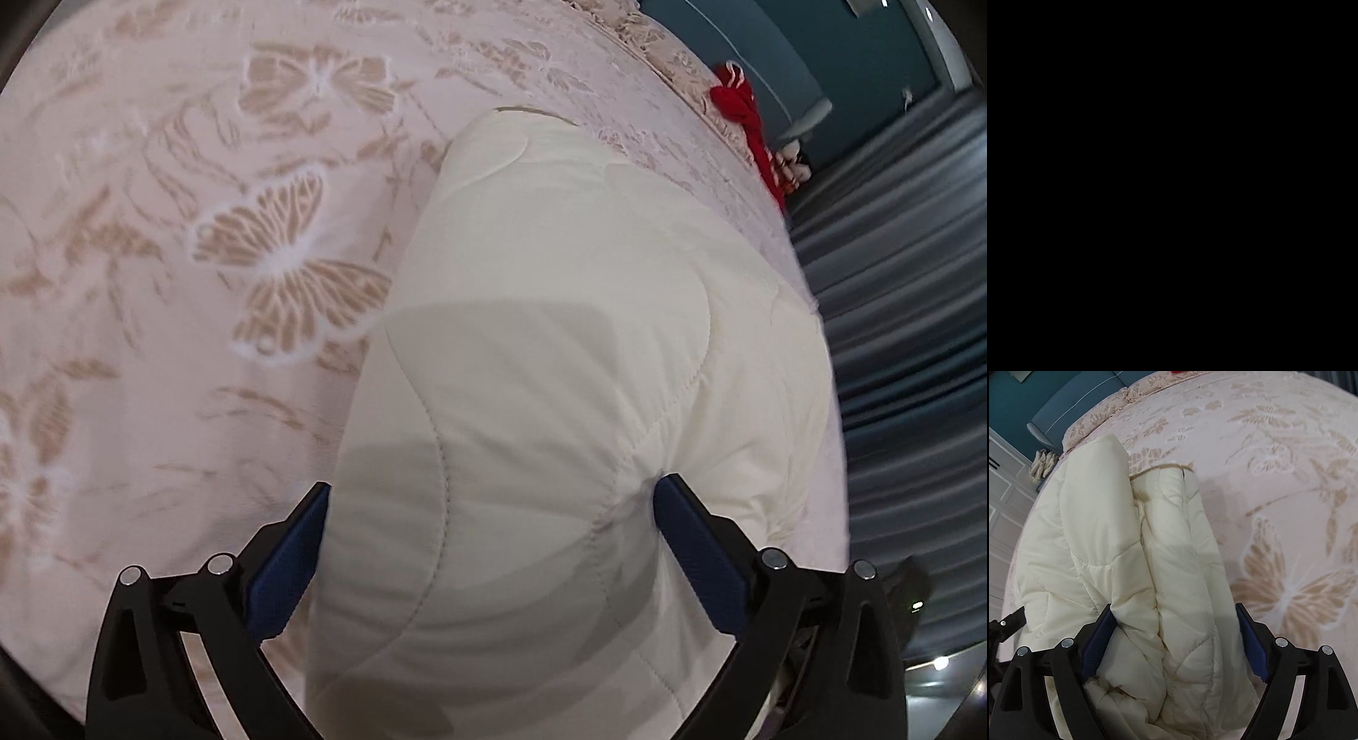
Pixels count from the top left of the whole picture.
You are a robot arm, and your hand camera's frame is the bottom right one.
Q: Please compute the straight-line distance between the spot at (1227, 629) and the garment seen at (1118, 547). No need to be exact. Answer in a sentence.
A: The spot at (1227, 629) and the garment seen at (1118, 547) sit about 8cm from each other.
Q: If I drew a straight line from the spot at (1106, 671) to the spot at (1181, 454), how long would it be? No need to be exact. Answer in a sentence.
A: A string stretched from the spot at (1106, 671) to the spot at (1181, 454) would measure 29cm.
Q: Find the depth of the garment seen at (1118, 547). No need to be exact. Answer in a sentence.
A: The range from the camera to the garment seen at (1118, 547) is 10cm.
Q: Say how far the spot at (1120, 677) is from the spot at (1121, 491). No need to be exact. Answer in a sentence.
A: The distance separating the spot at (1120, 677) and the spot at (1121, 491) is roughly 12cm.
